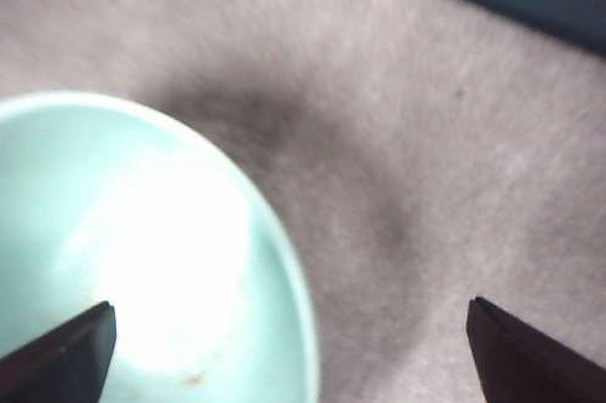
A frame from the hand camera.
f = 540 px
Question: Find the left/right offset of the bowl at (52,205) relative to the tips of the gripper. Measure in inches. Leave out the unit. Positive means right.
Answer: -2.8

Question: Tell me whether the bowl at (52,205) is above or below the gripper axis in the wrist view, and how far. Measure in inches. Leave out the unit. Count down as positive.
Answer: -0.3

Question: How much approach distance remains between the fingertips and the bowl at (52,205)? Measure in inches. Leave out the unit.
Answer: 1.8

